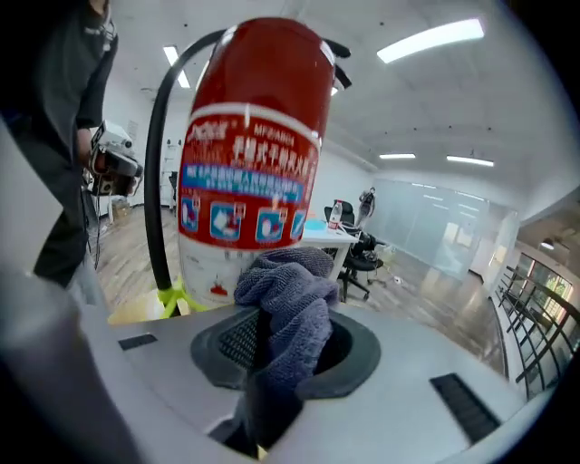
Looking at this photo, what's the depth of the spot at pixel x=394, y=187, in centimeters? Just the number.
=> 429.0
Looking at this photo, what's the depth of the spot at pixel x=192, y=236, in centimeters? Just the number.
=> 8.2
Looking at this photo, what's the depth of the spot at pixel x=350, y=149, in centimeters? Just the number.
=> 414.3
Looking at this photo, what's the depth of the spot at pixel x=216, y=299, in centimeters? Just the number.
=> 9.5
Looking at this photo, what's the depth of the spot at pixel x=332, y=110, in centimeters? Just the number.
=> 313.6
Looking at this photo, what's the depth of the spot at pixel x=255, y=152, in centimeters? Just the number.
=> 7.0
